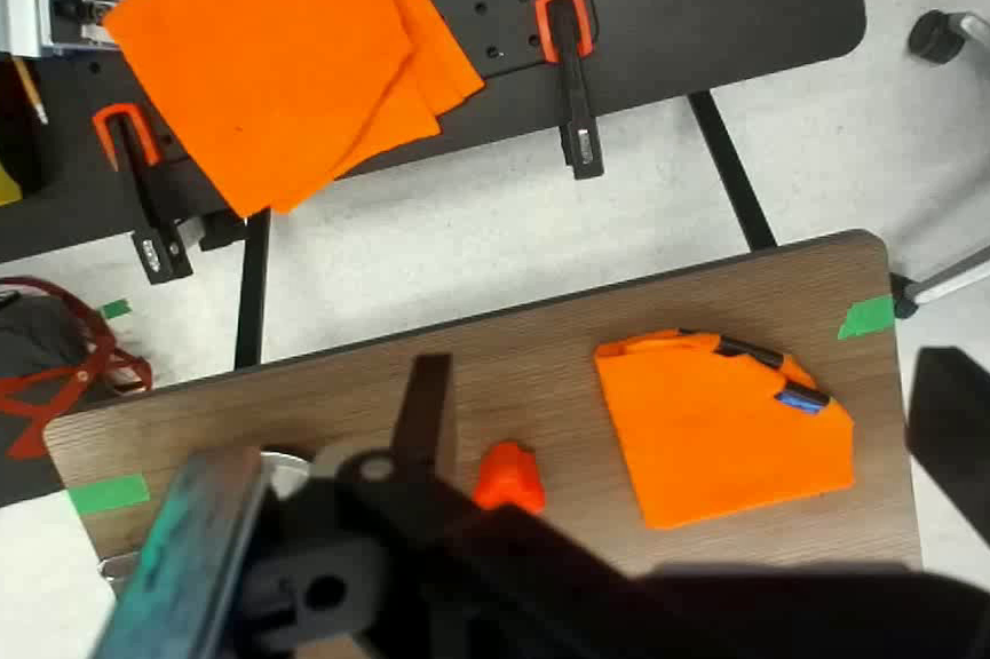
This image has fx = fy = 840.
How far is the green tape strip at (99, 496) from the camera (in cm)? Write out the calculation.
True size ~ 5.9 cm
Endpoints: (72, 503), (147, 486)
Size in pixels = sqrt((147 - 72)**2 + (503 - 486)**2) = 77 px
Depth = focal length * true size / size in pixels = 840 * 5.9 / 77 = 64.4 cm
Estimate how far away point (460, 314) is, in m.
1.41
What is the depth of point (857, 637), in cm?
8.7
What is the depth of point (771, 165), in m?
1.36
